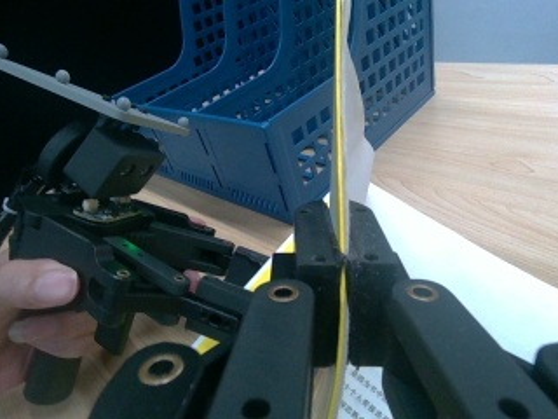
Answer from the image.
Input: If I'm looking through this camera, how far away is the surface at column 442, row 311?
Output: approximately 0.065 meters
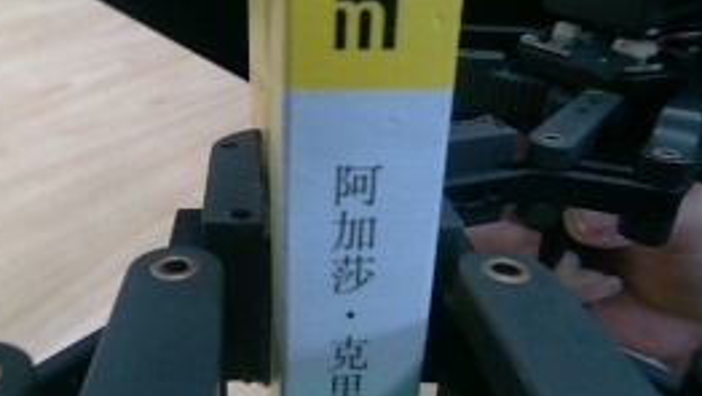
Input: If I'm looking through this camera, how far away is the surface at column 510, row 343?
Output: approximately 0.066 meters
